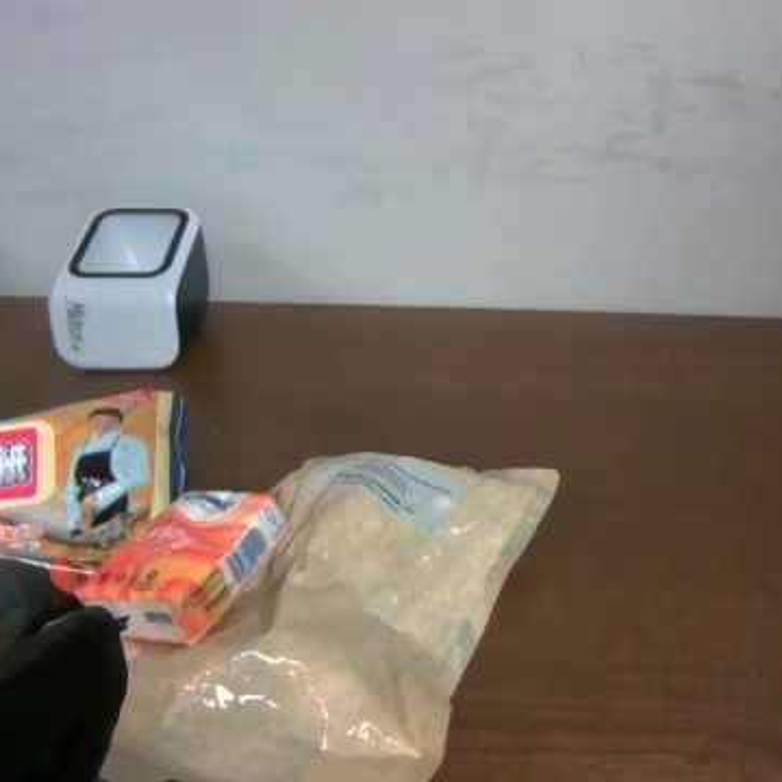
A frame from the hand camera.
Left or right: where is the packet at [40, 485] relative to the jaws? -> The packet at [40, 485]? left.
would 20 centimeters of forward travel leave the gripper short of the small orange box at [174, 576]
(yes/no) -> no
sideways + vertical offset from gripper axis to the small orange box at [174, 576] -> Move the gripper 11.4 centimeters left and 11.1 centimeters down.
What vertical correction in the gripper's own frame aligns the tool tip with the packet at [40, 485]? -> For the arm to point straight at the packet at [40, 485], its up/down shift in the end effector's frame is 11.3 centimeters down.
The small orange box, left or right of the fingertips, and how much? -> Probably 11.4 centimeters left.
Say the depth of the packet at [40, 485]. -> I'd estimate 34.1 centimeters.
